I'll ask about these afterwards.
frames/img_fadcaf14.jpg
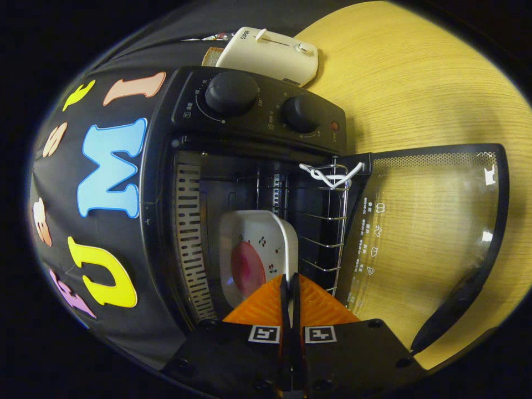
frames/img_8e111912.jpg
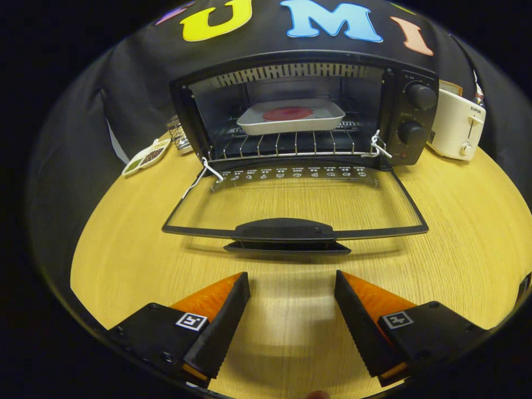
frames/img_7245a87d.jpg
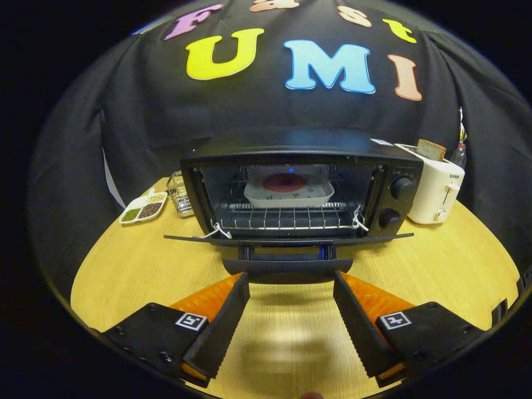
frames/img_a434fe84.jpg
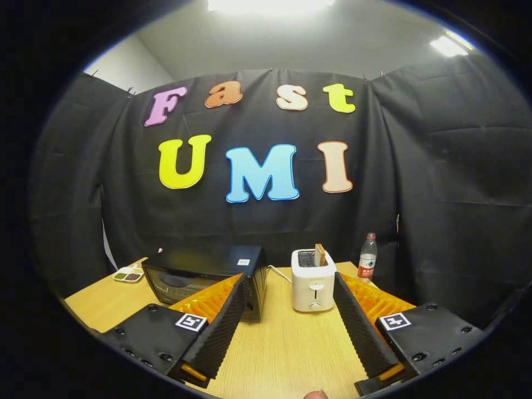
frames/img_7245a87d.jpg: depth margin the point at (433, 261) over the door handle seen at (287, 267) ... 0.053 m
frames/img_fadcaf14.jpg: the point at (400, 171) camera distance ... 0.127 m
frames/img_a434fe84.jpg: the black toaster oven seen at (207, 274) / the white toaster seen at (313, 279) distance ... 0.258 m
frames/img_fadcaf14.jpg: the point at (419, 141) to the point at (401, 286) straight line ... 0.157 m
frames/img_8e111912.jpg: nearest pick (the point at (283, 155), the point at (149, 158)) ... the point at (283, 155)
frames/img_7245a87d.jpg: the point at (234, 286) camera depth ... 0.120 m
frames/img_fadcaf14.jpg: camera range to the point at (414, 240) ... 0.113 m
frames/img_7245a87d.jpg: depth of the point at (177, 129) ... 0.658 m
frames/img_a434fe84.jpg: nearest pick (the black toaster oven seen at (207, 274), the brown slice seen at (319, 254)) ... the black toaster oven
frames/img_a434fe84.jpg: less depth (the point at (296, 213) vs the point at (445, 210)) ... the point at (445, 210)
